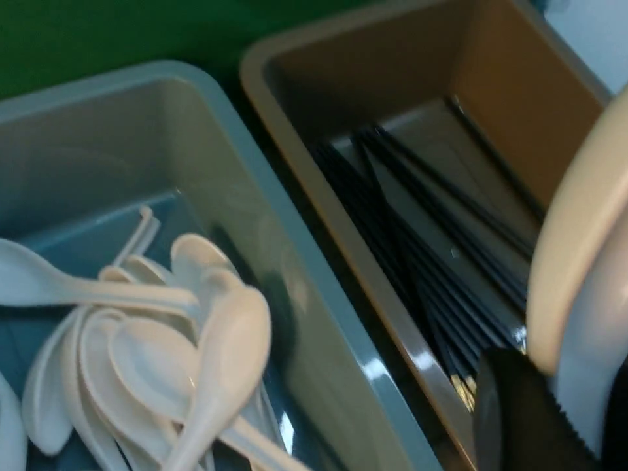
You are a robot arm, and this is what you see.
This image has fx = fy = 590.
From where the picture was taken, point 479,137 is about 18.9 inches away.
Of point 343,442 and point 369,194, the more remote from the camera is point 369,194.
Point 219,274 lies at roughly 13.4 inches from the camera.
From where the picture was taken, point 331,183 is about 17.3 inches away.
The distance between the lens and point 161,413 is 11.6 inches.
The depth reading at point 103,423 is 12.0 inches.
